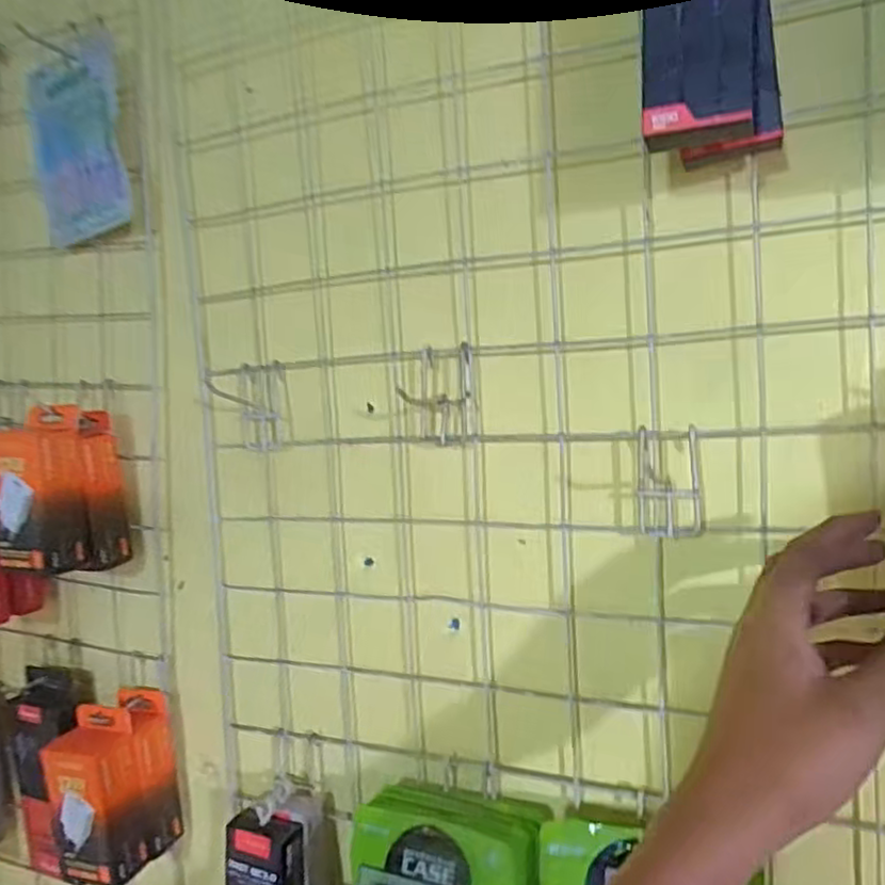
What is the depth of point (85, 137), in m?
0.574
